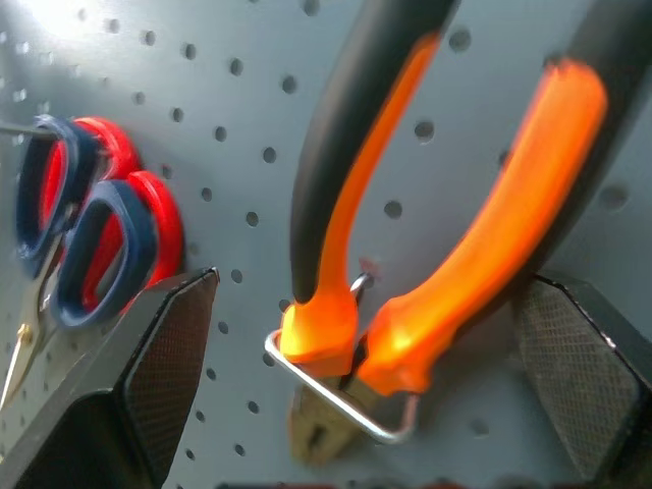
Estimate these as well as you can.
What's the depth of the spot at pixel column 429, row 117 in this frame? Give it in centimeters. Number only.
10.9
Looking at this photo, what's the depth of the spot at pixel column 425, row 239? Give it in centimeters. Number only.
11.3
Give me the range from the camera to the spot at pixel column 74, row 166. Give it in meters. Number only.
0.162
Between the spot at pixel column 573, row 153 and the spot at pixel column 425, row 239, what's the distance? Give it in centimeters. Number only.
5.0
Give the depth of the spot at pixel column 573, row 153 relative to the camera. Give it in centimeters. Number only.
6.7
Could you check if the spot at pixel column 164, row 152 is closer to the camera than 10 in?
yes
